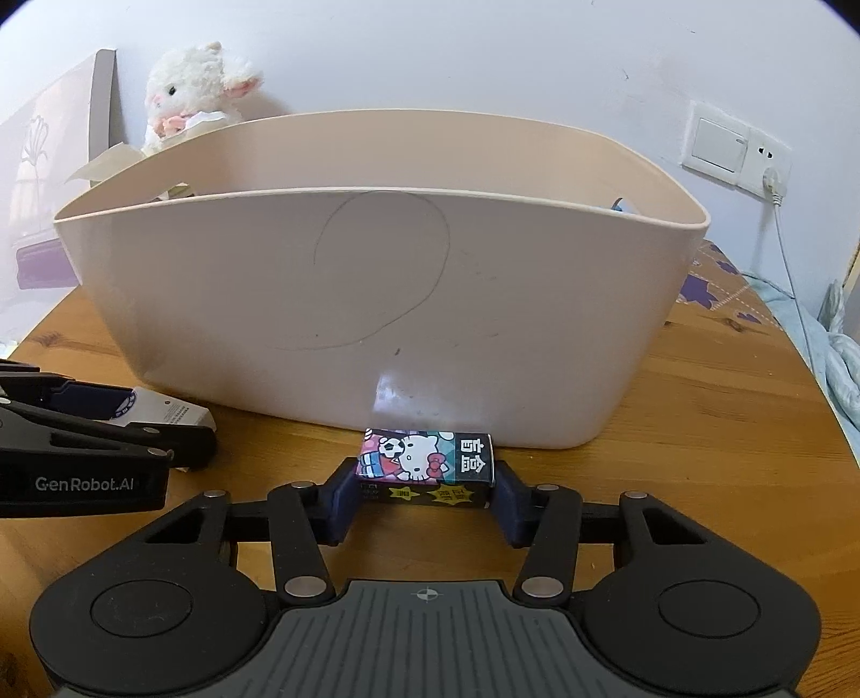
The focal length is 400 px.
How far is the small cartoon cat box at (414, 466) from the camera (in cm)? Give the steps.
True size ~ 4.5 cm
Opposite edges: (357, 464), (493, 471)
Size in pixels = sqrt((493 - 357)**2 + (471 - 464)**2) = 136 px
Distance = focal length * true size / size in pixels = 400 * 4.5 / 136 = 13.2 cm
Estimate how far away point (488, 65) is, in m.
0.332
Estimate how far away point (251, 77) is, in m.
0.295
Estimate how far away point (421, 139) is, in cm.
24.7
